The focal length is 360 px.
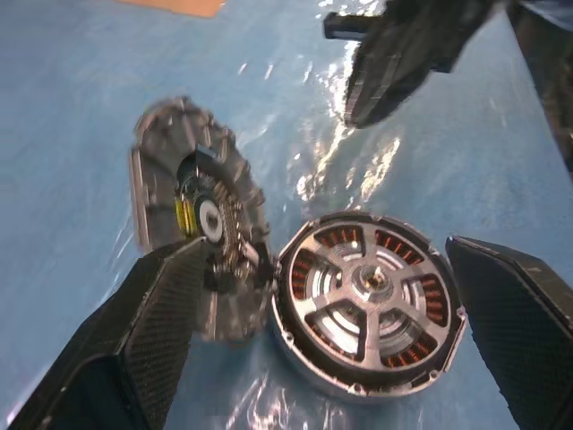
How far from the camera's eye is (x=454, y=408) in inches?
6.69

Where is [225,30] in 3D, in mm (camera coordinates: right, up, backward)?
(-65, 192, -356)

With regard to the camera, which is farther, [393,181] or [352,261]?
[393,181]

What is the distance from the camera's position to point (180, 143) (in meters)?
0.123

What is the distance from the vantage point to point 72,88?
284mm

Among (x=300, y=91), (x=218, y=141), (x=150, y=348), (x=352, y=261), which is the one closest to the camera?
(x=150, y=348)

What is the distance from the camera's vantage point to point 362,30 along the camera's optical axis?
17.8 cm

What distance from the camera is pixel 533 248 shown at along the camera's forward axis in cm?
22.9

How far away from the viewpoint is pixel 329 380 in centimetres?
14.6

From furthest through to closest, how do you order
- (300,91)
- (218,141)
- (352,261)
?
(300,91) → (352,261) → (218,141)

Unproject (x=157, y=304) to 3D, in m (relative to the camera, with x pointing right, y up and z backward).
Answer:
(-0.027, -0.017, -0.071)

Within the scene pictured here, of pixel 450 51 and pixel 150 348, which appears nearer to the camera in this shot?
pixel 150 348

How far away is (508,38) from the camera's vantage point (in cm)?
40.4

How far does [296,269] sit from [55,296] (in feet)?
0.428

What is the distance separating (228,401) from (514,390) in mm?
129

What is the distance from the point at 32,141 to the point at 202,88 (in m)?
0.134

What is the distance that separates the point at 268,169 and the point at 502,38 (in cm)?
35.3

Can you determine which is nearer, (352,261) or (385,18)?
(385,18)

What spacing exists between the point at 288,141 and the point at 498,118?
19.5 centimetres

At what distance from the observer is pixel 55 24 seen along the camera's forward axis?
0.337 m

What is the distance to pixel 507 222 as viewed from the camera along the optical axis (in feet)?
0.789

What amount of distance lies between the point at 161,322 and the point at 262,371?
0.378ft

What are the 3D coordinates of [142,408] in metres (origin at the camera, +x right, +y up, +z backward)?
(-0.027, -0.035, -0.063)
